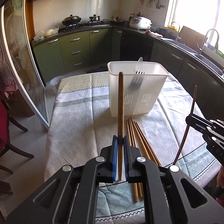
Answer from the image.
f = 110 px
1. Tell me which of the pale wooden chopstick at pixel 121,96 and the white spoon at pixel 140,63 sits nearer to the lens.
the pale wooden chopstick
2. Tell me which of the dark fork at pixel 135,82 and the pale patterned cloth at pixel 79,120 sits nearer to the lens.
the dark fork
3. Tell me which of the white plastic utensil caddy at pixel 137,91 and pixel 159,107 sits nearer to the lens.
the white plastic utensil caddy at pixel 137,91
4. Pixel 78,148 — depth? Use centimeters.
about 26.6 cm
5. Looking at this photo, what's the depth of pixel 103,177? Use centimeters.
about 6.5 cm
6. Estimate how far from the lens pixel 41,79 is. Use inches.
about 52.8 in
